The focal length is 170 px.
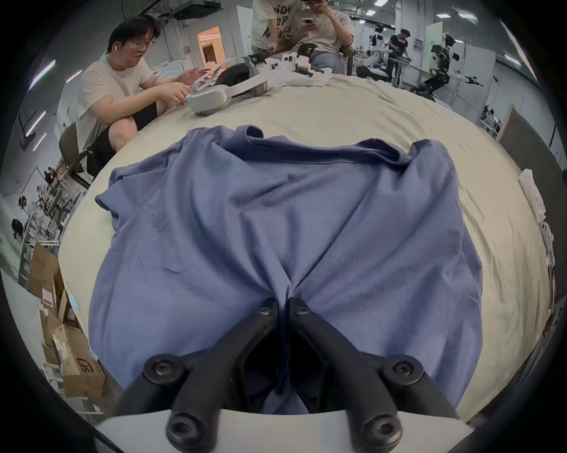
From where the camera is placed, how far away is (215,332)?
93mm

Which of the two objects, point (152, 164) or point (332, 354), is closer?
point (332, 354)

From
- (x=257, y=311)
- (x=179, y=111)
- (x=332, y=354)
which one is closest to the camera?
(x=332, y=354)

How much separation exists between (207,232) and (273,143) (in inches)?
4.41

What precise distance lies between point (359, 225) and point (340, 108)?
0.946 feet

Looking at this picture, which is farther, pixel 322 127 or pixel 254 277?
pixel 322 127

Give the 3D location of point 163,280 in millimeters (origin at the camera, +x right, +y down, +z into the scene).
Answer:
(-100, 45, 112)

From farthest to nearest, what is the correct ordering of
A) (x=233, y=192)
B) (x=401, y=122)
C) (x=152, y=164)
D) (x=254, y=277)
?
(x=401, y=122), (x=152, y=164), (x=233, y=192), (x=254, y=277)

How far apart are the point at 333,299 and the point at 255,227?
7.4 centimetres

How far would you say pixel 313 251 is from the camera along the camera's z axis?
0.388ft

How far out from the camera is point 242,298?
0.340ft

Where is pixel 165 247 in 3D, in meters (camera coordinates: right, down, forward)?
(-0.106, 0.018, 0.125)

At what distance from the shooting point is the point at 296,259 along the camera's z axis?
0.374ft

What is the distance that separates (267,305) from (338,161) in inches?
6.33

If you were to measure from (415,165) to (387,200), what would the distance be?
0.08 m

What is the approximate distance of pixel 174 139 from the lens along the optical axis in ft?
0.90

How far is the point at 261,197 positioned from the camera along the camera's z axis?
0.14m

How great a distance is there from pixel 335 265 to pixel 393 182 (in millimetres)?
111

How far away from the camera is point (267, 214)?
0.14 meters

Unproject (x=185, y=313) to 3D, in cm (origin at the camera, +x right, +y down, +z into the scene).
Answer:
(-7.1, 6.3, 9.8)

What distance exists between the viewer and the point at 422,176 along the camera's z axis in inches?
5.38

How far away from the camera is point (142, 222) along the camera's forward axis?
0.476ft

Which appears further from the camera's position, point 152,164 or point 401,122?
point 401,122
